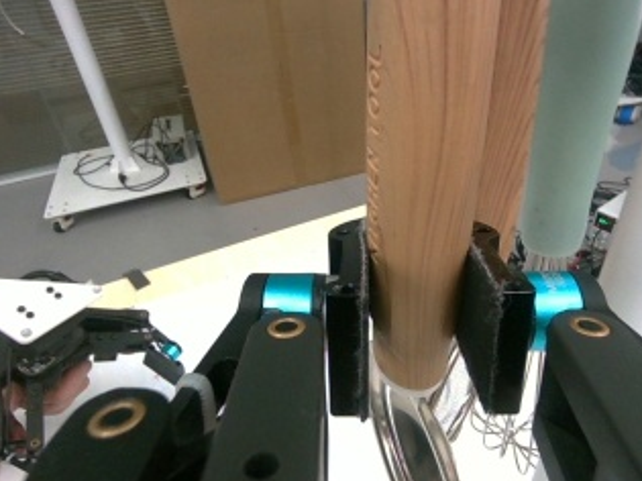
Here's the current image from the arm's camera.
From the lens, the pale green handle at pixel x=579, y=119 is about 12.9 cm away.
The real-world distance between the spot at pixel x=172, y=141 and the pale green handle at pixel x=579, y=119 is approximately 228.8 cm.
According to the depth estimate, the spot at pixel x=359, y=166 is 215.8 cm from the camera.
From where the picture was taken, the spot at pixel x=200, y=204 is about 208.1 cm away.
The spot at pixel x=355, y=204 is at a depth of 194.8 cm.
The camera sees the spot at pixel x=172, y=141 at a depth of 222.9 cm.
